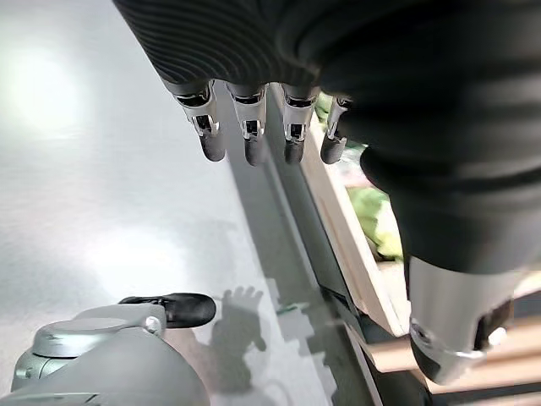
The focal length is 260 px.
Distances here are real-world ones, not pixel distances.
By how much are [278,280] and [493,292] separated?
639 millimetres

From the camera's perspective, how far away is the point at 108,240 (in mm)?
589

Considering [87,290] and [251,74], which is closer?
[251,74]

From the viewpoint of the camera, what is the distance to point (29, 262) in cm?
53.1

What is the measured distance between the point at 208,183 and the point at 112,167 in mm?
224

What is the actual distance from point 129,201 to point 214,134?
0.567m

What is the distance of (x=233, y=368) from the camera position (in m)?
0.604

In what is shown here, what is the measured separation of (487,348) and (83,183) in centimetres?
73.4

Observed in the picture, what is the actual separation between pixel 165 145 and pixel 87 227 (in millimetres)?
266

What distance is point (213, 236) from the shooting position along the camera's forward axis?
2.184ft

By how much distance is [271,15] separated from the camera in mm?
53

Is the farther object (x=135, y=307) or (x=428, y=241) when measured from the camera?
(x=135, y=307)

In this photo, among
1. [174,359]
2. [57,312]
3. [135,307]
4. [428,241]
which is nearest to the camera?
[428,241]

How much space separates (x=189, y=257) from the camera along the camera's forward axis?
63.5cm

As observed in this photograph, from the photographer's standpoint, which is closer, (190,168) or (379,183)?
(379,183)

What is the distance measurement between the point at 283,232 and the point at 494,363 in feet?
1.704

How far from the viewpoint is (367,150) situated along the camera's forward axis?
6.4 cm

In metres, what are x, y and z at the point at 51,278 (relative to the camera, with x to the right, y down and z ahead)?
(-0.454, 0.119, 0.536)

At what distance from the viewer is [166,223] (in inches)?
25.12

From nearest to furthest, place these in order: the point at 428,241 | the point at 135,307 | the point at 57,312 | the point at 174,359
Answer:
1. the point at 428,241
2. the point at 174,359
3. the point at 135,307
4. the point at 57,312

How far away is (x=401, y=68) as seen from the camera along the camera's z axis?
43mm

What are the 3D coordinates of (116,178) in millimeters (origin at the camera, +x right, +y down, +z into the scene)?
(-380, -99, 629)

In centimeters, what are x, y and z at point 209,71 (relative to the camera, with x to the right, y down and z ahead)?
(-2.0, -4.4, 7.8)
